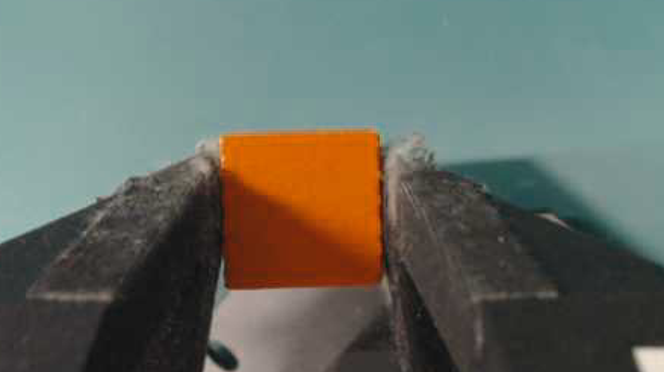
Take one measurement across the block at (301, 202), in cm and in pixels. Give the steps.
True span ≈ 2.5 cm
Opposite edges: (299, 131), (304, 286)
Span in pixels = √((304 − 299)² + (286 − 131)²) = 155 px
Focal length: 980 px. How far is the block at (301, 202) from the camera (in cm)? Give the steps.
Distance = focal length × true span / span in pixels = 980 × 2.5 / 155 = 15.8 cm
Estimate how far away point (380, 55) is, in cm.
30.7
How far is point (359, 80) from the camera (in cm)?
30.7
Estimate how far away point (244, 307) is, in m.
0.28
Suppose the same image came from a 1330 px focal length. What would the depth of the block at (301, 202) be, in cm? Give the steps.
Distance = focal length × true span / span in pixels = 1330 × 2.5 / 155 = 21.5 cm
